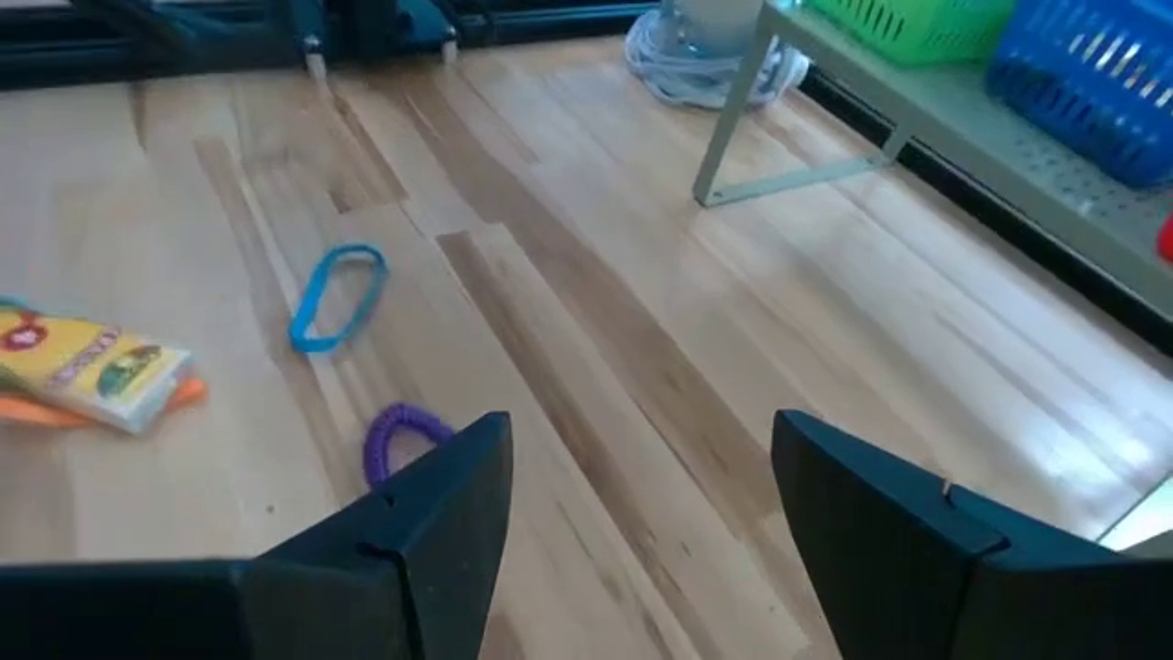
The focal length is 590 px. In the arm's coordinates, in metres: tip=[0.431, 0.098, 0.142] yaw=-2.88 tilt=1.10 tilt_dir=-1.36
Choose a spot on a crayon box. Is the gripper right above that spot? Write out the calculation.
Crayon box: pixel (92, 367)
Where the gripper would land: (584, 648)
Gap right in the image ≈ -0.210 m
Gap up in the image ≈ 0.090 m
Image right, in the arm's axes = (cos(yaw), sin(yaw)) = (cos(-2.88), sin(-2.88)) = (-0.966, -0.259)
Image up, in the arm's axes = (-sin(yaw), cos(yaw)) = (0.259, -0.966)
Move = gap right · image right + gap up · image up = -0.210 · (-0.966, -0.259) + 0.090 · (0.259, -0.966) = (0.226, -0.033) m
New position = tip + move = (0.431, 0.098) + (0.226, -0.033) = (0.657, 0.065) m
Length of the move = √(0.226² + (-0.033)²) = 0.228 m
Lined up (within 0.02 m)? 0.228 ≥ 0.02, so no
